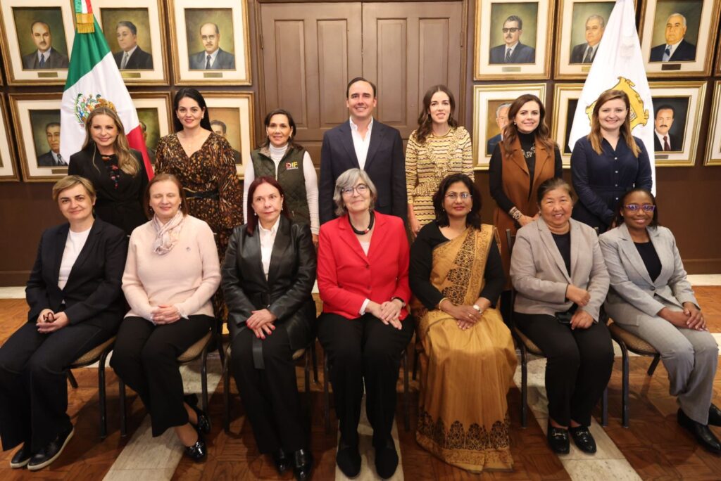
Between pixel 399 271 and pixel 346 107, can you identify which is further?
pixel 346 107

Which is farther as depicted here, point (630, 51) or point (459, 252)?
point (630, 51)

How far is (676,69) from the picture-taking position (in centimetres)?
499

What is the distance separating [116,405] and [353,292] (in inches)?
69.8

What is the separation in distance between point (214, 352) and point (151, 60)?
311cm

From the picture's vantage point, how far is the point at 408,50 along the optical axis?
488cm

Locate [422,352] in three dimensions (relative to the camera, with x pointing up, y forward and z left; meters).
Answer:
(-0.64, 2.68, -0.35)

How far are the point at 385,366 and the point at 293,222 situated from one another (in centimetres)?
102

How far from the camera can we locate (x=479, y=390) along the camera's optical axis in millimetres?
2443

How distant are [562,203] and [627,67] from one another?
2.67 meters

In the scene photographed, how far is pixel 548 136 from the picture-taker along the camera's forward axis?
11.3 ft

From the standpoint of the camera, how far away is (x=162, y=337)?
2557 mm

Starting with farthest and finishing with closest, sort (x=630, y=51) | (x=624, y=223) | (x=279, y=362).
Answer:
(x=630, y=51), (x=624, y=223), (x=279, y=362)

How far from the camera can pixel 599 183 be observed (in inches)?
135

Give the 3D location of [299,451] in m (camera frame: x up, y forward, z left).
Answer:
(-1.09, 2.44, 0.31)

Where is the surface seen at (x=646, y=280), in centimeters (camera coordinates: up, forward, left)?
(-24, 286, -172)

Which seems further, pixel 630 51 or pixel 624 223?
pixel 630 51

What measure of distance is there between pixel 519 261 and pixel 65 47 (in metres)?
4.97

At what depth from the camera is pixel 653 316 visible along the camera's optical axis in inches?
109

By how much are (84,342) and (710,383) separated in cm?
345

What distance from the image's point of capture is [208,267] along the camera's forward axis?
2.84 m

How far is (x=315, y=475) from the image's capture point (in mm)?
2438

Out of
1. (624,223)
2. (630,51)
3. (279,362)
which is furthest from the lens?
(630,51)
